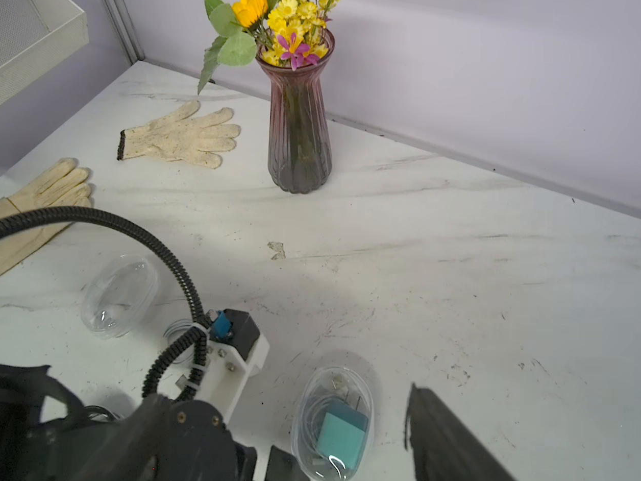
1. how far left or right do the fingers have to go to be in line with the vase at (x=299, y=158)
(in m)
0.018 to the right
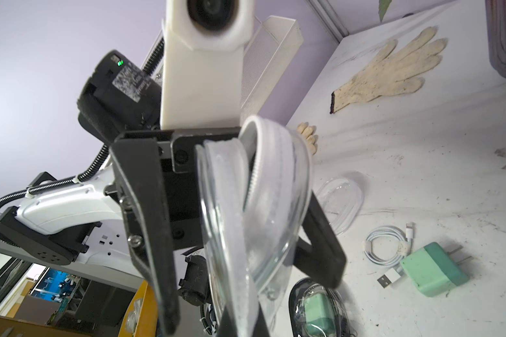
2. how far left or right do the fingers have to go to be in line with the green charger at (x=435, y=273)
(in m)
0.214 to the right
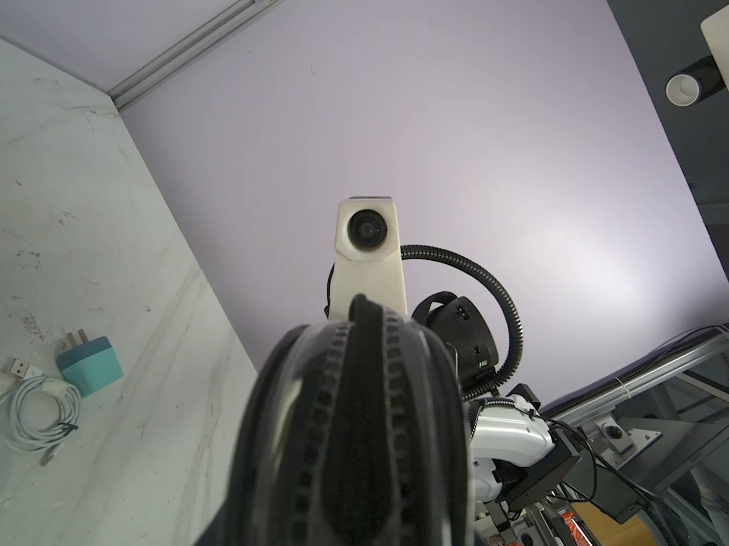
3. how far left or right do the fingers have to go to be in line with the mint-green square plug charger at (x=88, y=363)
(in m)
0.251 to the left
